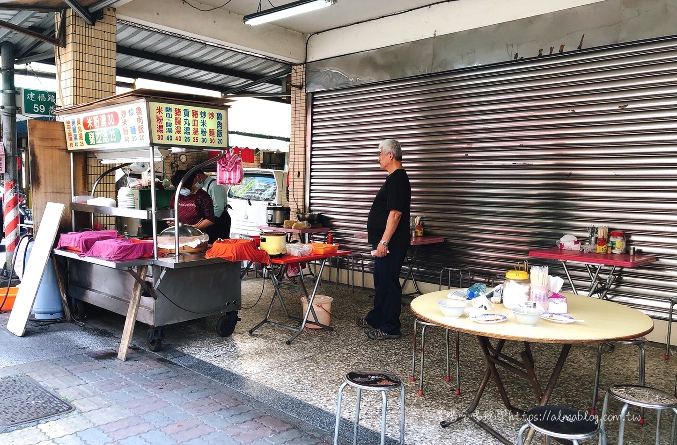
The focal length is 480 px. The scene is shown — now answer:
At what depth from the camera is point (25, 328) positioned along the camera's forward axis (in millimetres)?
5145

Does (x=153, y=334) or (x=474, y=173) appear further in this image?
(x=474, y=173)

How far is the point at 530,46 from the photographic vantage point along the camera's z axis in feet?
19.5

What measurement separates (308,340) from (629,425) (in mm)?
2971

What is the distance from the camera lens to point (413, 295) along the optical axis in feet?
24.3

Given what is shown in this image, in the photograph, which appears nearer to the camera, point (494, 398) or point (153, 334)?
point (494, 398)

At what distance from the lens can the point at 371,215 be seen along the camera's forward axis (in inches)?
212

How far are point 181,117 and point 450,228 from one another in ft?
13.2

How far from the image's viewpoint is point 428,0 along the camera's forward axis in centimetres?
680

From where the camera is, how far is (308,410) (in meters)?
3.54

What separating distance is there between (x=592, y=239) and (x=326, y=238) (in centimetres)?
459

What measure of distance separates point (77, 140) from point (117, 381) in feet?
9.74

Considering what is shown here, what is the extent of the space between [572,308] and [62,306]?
216 inches

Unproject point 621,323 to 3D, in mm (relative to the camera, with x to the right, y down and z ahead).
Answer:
(1600, 571, 2730)

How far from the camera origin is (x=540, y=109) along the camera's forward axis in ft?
19.7

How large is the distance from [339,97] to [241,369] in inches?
210

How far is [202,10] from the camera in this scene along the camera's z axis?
7.29 metres

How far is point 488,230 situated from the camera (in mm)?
6520

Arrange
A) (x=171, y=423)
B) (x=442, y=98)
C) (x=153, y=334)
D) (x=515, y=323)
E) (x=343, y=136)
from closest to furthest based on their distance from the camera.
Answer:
(x=515, y=323), (x=171, y=423), (x=153, y=334), (x=442, y=98), (x=343, y=136)

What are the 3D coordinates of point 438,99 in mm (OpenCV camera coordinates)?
(1451, -1782, 6969)

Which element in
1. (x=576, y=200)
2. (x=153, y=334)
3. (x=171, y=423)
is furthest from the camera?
(x=576, y=200)

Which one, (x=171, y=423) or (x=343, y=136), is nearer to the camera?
(x=171, y=423)

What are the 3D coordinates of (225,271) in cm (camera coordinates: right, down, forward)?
(-120, 52, 512)
